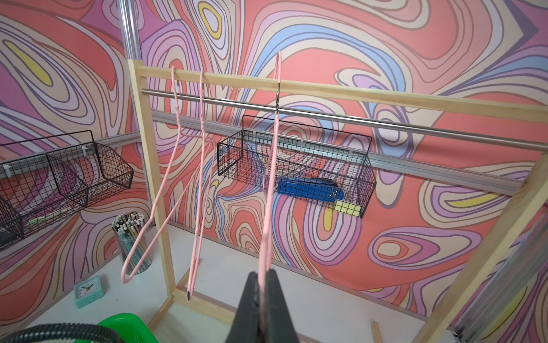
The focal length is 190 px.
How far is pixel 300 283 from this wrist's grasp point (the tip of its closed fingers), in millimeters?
674

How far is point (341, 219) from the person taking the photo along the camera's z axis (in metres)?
0.638

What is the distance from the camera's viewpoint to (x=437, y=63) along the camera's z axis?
432 mm

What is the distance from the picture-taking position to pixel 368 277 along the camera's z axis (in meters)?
0.664

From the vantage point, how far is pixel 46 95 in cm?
48.9

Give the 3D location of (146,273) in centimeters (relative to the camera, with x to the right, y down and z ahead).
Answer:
(-40.3, 32.3, 65.2)

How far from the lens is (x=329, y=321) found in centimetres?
57.4

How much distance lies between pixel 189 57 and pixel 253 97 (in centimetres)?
24.6

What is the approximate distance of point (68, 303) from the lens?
547mm

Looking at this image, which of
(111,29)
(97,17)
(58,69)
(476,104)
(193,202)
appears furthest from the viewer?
(193,202)

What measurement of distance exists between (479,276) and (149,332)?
62.1cm

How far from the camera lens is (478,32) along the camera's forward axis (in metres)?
0.395

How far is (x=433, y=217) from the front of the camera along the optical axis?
0.534 meters

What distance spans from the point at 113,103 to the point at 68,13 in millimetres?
226

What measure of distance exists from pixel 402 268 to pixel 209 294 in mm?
623

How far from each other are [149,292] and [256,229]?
39.2cm

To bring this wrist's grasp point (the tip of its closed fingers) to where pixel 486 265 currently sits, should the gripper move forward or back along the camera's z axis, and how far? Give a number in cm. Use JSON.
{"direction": "forward", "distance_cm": 18.0}

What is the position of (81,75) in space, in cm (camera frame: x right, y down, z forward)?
(-52.4, -25.6, 54.7)

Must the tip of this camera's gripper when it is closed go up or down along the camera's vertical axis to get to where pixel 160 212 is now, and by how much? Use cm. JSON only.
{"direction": "down", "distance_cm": 3.9}

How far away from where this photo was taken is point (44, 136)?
1.642ft

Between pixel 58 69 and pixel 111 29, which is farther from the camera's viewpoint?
pixel 111 29

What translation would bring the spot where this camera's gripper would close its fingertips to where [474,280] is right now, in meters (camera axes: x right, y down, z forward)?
(0.310, 0.101, 0.193)

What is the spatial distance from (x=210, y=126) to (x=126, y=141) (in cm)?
32.8

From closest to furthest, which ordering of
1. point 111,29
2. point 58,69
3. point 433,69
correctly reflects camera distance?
point 433,69
point 58,69
point 111,29

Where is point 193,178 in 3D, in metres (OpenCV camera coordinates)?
(-0.291, 0.026, 0.778)

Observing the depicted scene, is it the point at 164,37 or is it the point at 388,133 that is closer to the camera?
the point at 388,133
